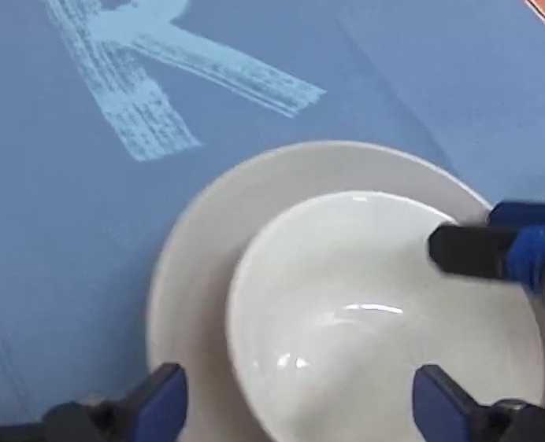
Along the viewing direction, how far away is the point at column 226, row 397? Tell me briefly.
=> Looks like 0.163 meters.
Need depth of the point at column 235, row 157 from the camera. Tell me briefly.
=> Depth: 0.289 meters.
Can you tell how far the point at column 520, row 136 is from the camera? Tell me briefly.
=> Estimated at 0.353 meters.
